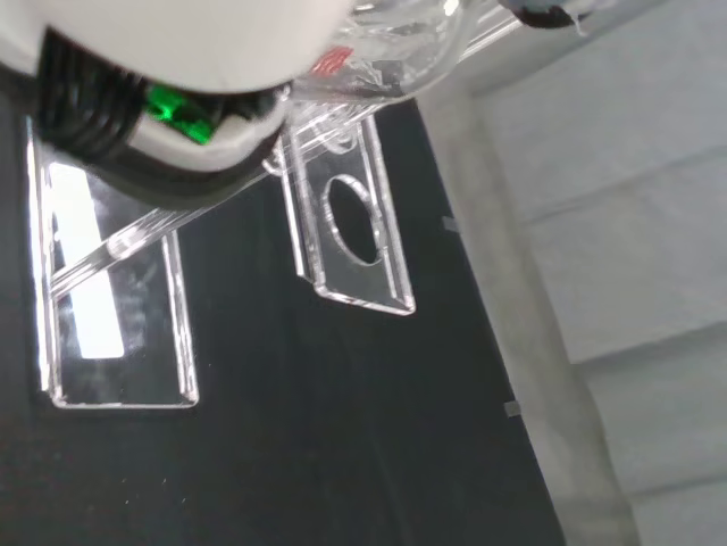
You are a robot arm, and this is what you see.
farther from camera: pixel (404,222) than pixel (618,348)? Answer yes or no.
no
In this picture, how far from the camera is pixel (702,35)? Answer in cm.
104.8
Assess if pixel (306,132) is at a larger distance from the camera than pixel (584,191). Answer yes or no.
no
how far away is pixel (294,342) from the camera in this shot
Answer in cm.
53.3
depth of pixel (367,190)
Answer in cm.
33.9
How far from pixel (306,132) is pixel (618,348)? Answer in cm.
88.8
